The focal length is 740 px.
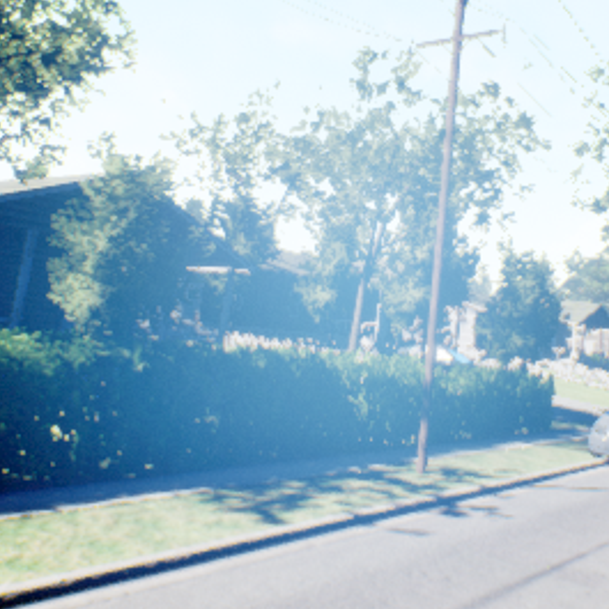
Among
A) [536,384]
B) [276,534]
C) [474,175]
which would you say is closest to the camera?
[276,534]

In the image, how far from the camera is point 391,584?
27.5 feet

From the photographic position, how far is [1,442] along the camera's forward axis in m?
10.5

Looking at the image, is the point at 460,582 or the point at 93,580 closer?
the point at 93,580

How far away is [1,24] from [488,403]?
1554 centimetres

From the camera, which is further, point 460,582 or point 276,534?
point 276,534

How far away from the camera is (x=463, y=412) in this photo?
20.1 metres

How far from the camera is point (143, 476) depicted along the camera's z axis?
12223 mm

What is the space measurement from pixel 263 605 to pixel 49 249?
21.7m

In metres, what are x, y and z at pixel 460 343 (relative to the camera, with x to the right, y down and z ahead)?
(13.54, 3.08, 62.85)

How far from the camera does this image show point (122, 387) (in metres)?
12.1

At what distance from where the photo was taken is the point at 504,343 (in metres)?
28.3

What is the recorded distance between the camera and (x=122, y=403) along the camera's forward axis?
481 inches

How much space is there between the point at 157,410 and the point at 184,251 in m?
5.67

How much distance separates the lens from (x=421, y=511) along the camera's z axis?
39.4ft

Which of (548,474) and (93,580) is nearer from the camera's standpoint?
(93,580)

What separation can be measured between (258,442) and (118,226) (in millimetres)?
6104

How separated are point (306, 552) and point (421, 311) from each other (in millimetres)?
22408

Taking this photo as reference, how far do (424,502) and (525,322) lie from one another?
17192 mm

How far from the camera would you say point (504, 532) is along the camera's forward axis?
36.4ft

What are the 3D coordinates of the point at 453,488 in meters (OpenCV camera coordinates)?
(2.70, 3.15, 13.40)

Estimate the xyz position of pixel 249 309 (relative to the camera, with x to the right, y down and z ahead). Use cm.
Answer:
(-306, 2, 4475)

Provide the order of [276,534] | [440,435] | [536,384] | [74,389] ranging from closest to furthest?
[276,534] < [74,389] < [440,435] < [536,384]
